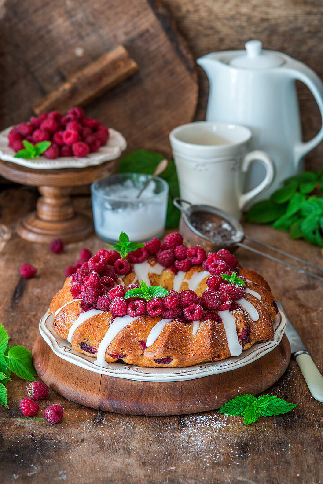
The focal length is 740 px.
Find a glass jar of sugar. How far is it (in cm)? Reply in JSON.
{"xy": [129, 207], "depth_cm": 98.8}
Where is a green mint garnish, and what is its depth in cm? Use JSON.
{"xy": [256, 407], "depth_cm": 69.3}
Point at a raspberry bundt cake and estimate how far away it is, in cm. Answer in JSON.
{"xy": [163, 306], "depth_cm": 71.0}
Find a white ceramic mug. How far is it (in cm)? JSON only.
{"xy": [217, 164], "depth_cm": 100.9}
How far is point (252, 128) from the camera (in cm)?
107.6
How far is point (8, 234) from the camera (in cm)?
105.9
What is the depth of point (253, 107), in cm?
106.3
